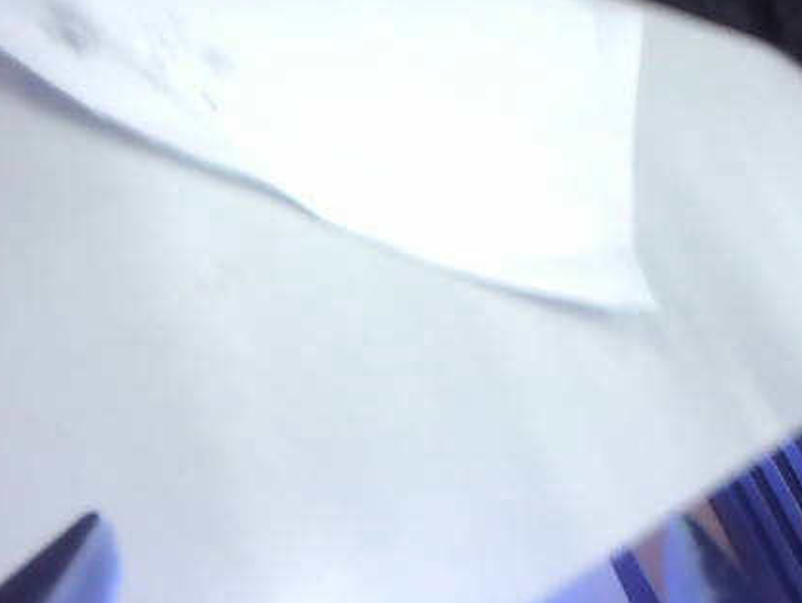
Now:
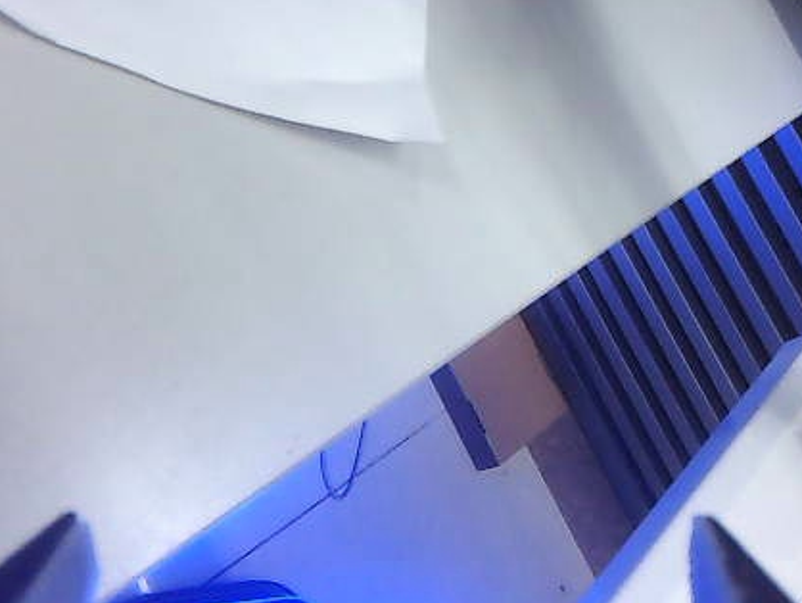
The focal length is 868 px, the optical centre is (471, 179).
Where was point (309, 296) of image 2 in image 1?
[537, 456]
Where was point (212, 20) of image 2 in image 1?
[453, 204]
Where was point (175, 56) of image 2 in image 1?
[424, 236]
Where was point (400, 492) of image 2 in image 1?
out of view
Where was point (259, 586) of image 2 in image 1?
out of view
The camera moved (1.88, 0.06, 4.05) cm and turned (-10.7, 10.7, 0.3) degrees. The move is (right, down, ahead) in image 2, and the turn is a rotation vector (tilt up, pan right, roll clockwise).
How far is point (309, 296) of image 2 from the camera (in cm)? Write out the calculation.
Match in image 1: (537, 456)
Lens distortion: small
With the camera's turn undone = (537, 456) rotated by (10.7, -10.7, -0.3) degrees = (376, 286)
Parallax in x = 376 - 309 = 67 px
Pixels from centre = 376 - 471 = -95 px
Depth = (focal length * move right - pixels from centre * move ahead) / parallax = (868 * 1.88 - (-95) * 4.05) / 67 = (1631.84 - (-384.75)) / 67 = 2016.59 / 67 = 30.1 cm
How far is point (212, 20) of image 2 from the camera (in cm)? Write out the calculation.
Match in image 1: (453, 204)
Lens distortion: small
With the camera's turn undone = (453, 204) rotated by (10.7, -10.7, -0.3) degrees = (286, 40)
Parallax in x = 286 - 212 = 74 px
Pixels from centre = 286 - 471 = -185 px
Depth = (focal length * move right - pixels from centre * move ahead) / parallax = (868 * 1.88 - (-185) * 4.05) / 74 = (1631.84 - (-749.25)) / 74 = 2381.09 / 74 = 32.2 cm
